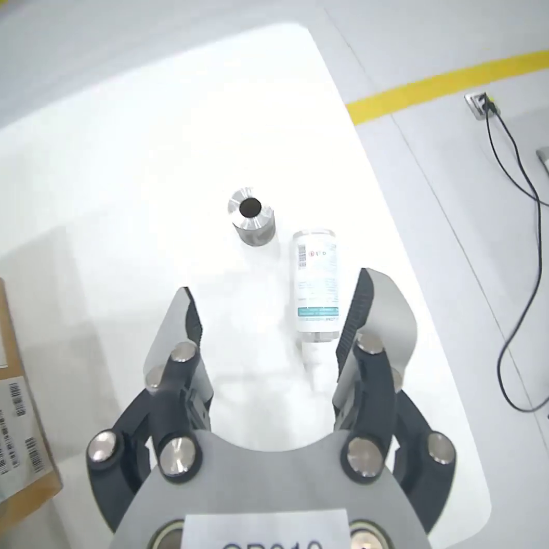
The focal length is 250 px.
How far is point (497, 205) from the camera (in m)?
0.867
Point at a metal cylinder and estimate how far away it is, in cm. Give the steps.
Position in the image: (252, 218)
Endpoints: (234, 226), (270, 206)
Span in the image = √((270 − 234)² + (226 − 206)²) = 41 px
Actual span ≈ 3.3 cm
Distance = focal length × actual span ÷ span in the image = 250 × 3.3 ÷ 41 = 20.1 cm
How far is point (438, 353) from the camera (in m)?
0.240
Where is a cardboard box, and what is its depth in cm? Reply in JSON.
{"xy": [18, 479], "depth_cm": 20.3}
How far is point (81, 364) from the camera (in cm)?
24.1
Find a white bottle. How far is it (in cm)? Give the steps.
Position in the image: (317, 285)
Endpoints: (313, 230), (318, 363)
Span in the image = √((318 − 313)² + (363 − 230)²) = 133 px
Actual span ≈ 11.0 cm
Distance = focal length × actual span ÷ span in the image = 250 × 11.0 ÷ 133 = 20.7 cm
